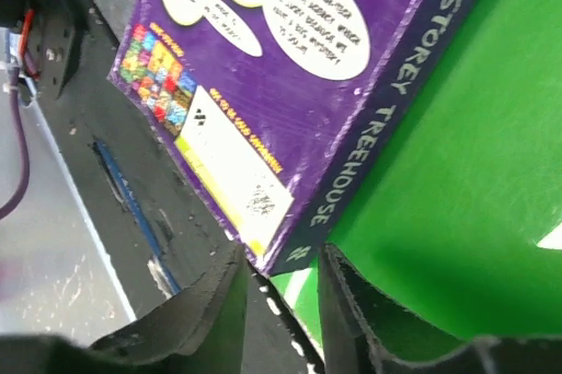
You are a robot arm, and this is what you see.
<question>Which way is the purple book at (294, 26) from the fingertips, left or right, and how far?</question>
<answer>Right: 0.4 cm</answer>
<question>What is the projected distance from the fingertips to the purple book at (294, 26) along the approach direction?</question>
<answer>4.9 cm</answer>
